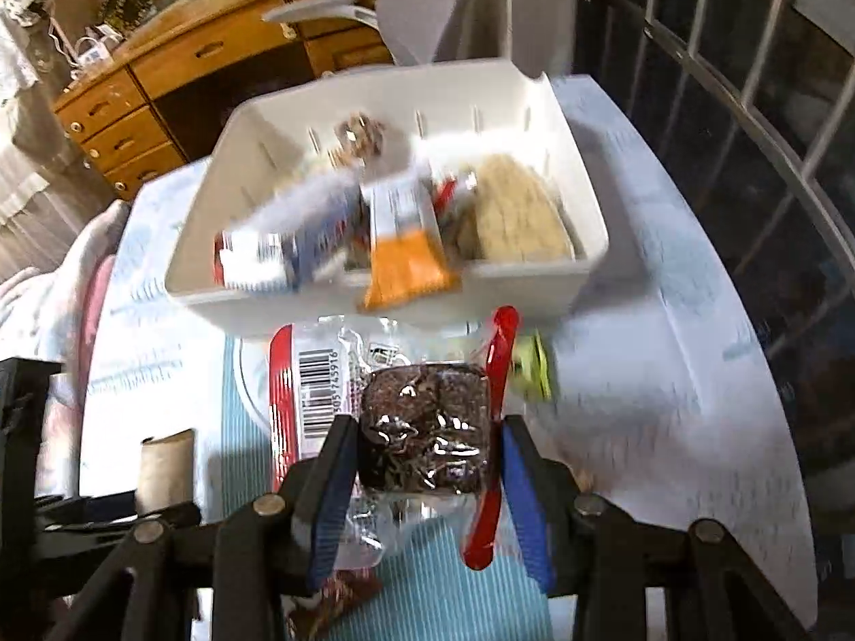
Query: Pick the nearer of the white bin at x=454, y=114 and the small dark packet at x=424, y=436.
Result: Looks like the small dark packet.
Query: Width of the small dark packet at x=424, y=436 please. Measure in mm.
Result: My estimate is 36 mm.
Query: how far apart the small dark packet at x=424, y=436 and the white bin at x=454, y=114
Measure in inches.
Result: Best guess: 15.8 in.
